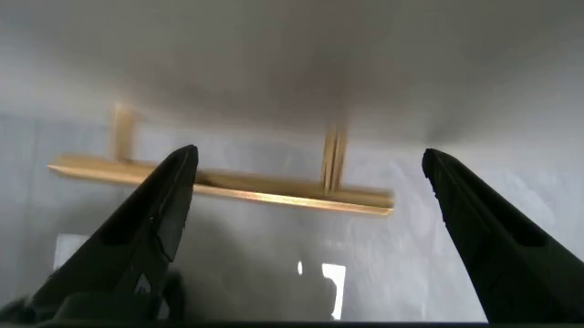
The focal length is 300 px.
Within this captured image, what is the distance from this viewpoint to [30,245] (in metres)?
0.599

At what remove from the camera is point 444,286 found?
0.556m

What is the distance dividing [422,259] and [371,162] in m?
0.207

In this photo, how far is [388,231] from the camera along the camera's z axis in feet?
1.834

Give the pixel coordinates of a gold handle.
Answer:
(228, 185)

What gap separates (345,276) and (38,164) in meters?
0.650

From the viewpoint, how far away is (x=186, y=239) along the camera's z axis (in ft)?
1.926

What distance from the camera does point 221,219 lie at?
579 mm

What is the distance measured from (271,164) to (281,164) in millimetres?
19

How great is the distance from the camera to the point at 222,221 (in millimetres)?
579

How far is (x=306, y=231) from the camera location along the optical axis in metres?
0.568

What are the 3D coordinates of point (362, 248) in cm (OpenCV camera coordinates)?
(13.5, 16.1, 56.3)

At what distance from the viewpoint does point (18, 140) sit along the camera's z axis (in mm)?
606

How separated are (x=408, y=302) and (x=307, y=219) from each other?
24.8cm

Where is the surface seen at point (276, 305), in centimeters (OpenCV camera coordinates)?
(-2.9, 27.9, 58.0)
